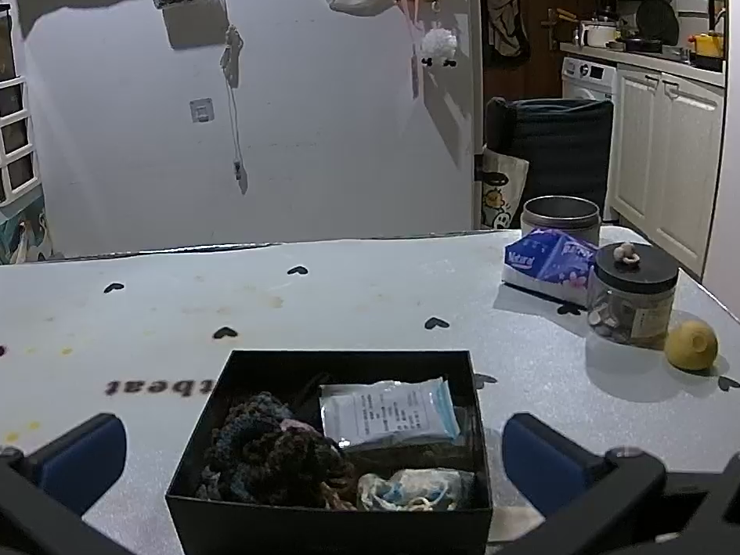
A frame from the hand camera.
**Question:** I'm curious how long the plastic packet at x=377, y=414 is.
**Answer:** 3.8 inches

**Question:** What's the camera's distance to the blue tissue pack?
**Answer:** 25.2 inches

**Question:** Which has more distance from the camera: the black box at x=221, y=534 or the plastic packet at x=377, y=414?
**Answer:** The plastic packet

